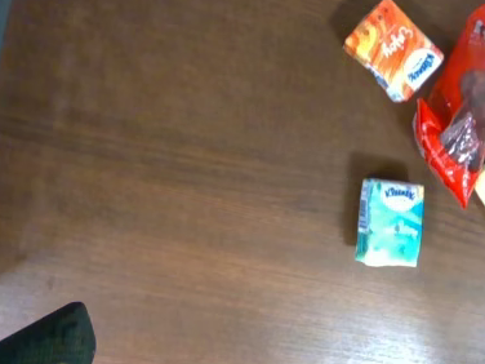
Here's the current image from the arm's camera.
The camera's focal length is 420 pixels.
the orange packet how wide 0.072 meters
